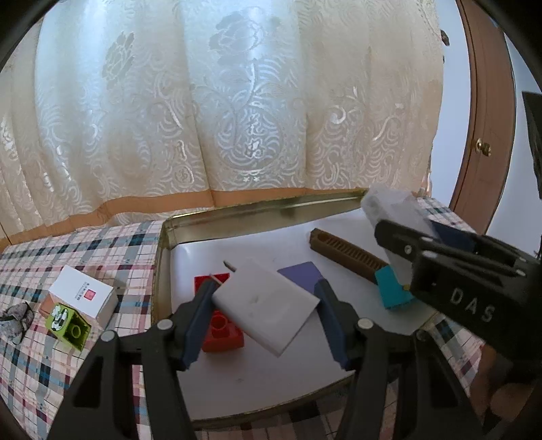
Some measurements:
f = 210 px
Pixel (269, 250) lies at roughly 23.5 cm from the camera.
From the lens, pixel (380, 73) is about 21.0 cm away.
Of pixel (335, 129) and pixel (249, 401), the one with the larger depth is pixel (335, 129).
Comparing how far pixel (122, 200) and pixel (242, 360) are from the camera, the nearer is pixel (242, 360).
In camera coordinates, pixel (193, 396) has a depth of 10.3 cm.
